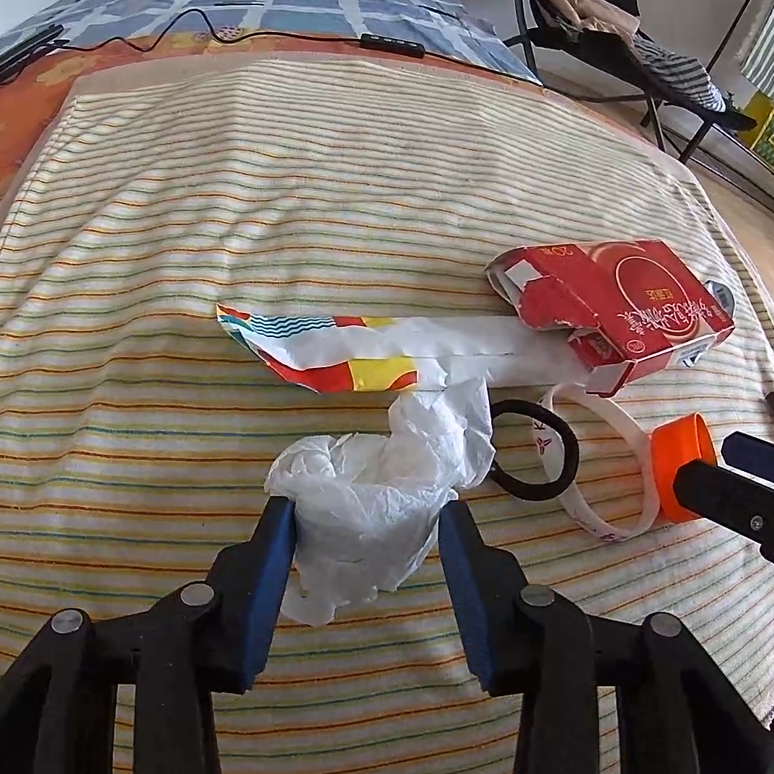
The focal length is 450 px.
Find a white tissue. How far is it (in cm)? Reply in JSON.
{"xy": [368, 498], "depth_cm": 11.1}
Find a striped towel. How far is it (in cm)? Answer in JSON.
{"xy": [115, 436], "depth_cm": 13.3}
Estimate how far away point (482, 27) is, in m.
0.565
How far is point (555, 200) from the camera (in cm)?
24.5
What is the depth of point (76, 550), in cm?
11.3
